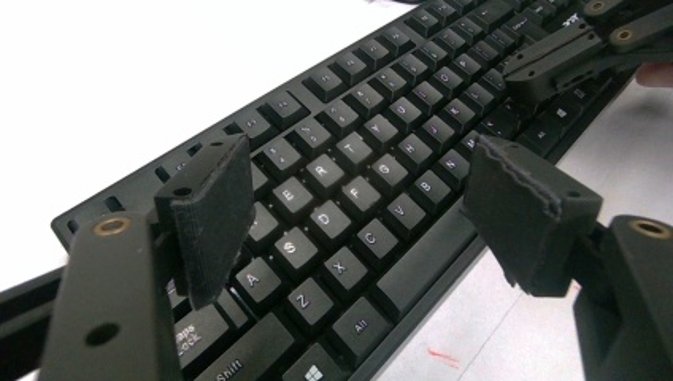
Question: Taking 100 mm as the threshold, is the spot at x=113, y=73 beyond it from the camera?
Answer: Yes.

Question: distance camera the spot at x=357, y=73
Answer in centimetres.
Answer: About 18.7 cm.

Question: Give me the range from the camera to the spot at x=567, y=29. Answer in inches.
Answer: About 6.8 in.

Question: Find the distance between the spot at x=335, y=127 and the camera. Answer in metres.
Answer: About 0.169 m.

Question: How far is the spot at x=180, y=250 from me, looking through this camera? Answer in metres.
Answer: About 0.078 m.

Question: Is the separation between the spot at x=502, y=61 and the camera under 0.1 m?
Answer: No.

